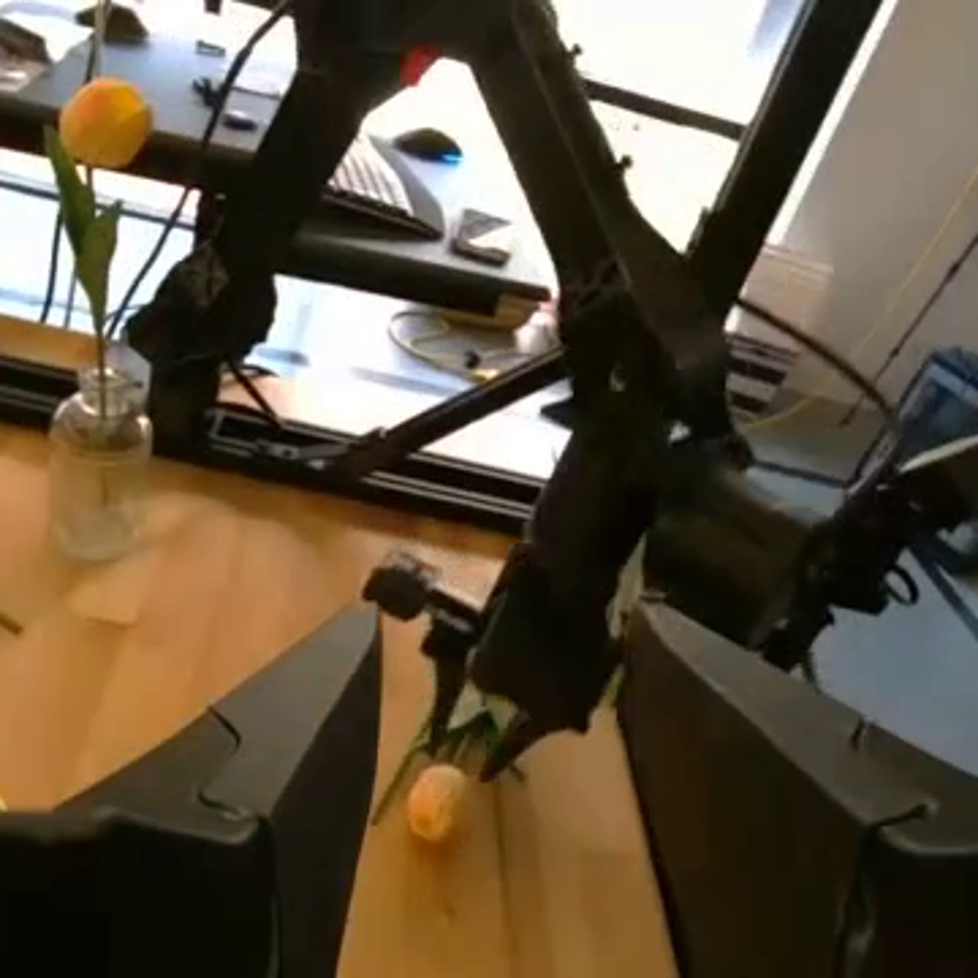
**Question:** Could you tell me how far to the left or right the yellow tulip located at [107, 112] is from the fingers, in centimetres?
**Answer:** Looks like 15.2 cm to the left.

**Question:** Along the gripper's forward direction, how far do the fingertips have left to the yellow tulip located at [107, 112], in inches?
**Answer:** Roughly 13.7 in ahead of the tips.

